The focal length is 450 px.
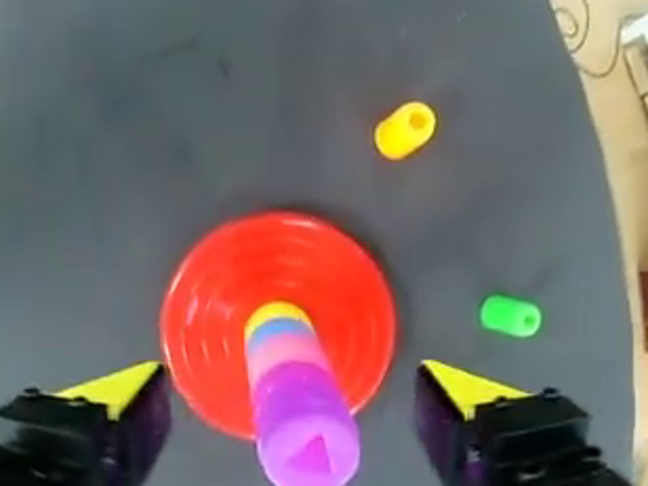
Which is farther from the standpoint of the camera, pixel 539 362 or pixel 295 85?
pixel 539 362

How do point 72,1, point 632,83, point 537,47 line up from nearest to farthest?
point 72,1
point 537,47
point 632,83

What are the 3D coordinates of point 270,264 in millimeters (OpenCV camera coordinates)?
(-37, 15, 304)

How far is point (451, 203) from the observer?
13.51 inches

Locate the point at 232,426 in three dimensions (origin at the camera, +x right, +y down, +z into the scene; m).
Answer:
(-0.065, 0.134, 0.300)

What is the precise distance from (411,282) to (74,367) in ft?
0.902

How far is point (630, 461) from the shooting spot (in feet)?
1.237

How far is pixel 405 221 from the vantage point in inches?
13.33

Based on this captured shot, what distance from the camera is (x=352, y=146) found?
332mm

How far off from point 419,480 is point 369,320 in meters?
0.163

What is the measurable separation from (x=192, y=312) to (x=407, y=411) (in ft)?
0.612

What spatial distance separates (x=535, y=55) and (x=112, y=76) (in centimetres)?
37.0

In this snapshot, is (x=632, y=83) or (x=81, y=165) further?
(x=632, y=83)

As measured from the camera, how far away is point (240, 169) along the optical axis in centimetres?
32.1

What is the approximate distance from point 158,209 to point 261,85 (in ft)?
0.401

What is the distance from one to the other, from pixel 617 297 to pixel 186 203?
0.402m

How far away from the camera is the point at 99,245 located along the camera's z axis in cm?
30.7

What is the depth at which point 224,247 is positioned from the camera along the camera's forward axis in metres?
0.302

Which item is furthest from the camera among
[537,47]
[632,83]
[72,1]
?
[632,83]

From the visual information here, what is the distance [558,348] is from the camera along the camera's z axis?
1.178ft

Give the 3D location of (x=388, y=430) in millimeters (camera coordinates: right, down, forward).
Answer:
(53, 153, 339)

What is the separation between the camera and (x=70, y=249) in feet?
0.997
